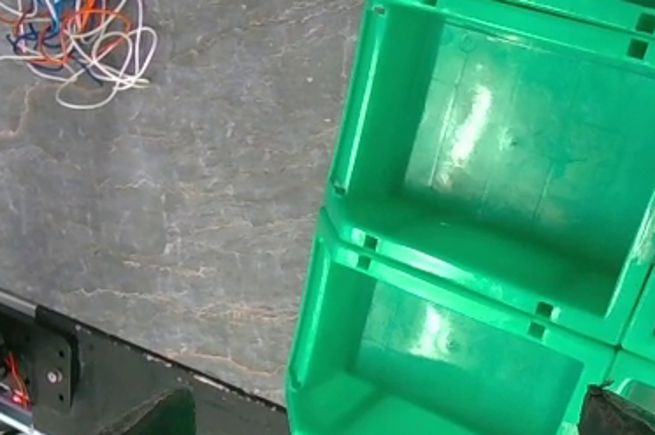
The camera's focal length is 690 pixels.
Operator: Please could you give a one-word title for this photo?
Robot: Bins
Operator: How far to the left or right of where the gripper is pointing is the bins located at (362, 232)? Report lengths in inches.
Robot: 0.4 in left.
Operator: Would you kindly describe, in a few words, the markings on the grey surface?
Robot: Pale, wavy, stone-like veins
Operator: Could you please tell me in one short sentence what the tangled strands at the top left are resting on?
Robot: The tangled strands are resting on the grey surface.
